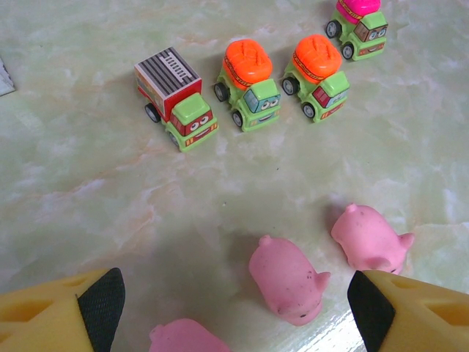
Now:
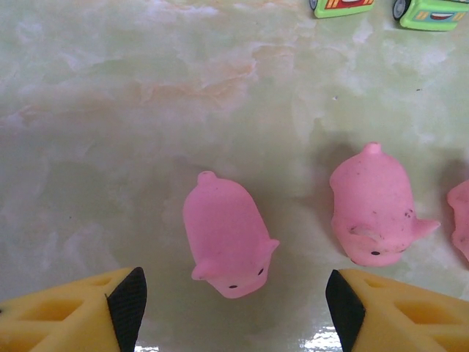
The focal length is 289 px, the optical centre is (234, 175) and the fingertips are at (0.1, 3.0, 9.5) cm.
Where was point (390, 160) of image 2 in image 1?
[281, 243]
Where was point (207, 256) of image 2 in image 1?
out of view
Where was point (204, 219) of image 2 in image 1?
out of view
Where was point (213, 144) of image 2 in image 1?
[149, 290]
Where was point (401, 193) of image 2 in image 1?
[299, 264]
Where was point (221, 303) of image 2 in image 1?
out of view
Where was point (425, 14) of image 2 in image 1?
[255, 121]
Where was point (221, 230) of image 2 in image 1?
out of view
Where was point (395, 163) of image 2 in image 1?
[285, 243]
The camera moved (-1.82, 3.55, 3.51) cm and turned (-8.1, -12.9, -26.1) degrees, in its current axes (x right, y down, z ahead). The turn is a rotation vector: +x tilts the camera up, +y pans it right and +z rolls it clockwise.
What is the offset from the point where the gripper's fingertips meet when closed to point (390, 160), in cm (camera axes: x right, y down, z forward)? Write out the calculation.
In image 1: (281, 243)
Lens distortion: small
Corrected for the turn = (281, 243) rotated by (8.1, 12.9, 26.1) degrees = (320, 233)
Parallax in y = 233 − 160 = 73 px
Pixels from centre = 233 − 175 = 58 px
Depth = (focal length × move down − pixels from centre × move ahead) ÷ parallax = (289 × 3.55 − 58 × 3.51) ÷ 73 = (1025.95 − 203.58) ÷ 73 = 822.37 ÷ 73 = 11.3 cm
Right of the camera = (x − centre x) × depth ÷ focal length = (390 − 234) × 11.3 ÷ 289 = 6.1 cm
Down from the camera = (y − centre y) × depth ÷ focal length = (160 − 175) × 11.3 ÷ 289 = -0.6 cm
From the fingertips = (right, down, depth) − fingertips = (6.1, -0.6, 11.3) − (0.1, 3.0, 9.5) = (6.0, -3.6, 1.8) cm
Between the fingers? no
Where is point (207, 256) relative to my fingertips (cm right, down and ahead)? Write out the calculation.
In image 1: out of view, so can't triangulate
Depth ≈ 10.3 cm
Right of the camera = (x − centre x) × depth ÷ focal length = (207 − 234) × 10.3 ÷ 289 = -1.0 cm
Down from the camera = (y − centre y) × depth ÷ focal length = (256 − 175) × 10.3 ÷ 289 = 2.9 cm
From the fingertips = (right, down, depth) − fingertips = (-1.0, 2.9, 10.3) − (0.1, 3.0, 9.5) = (-1.1, -0.1, 0.8) cm
Between the fingers? maybe
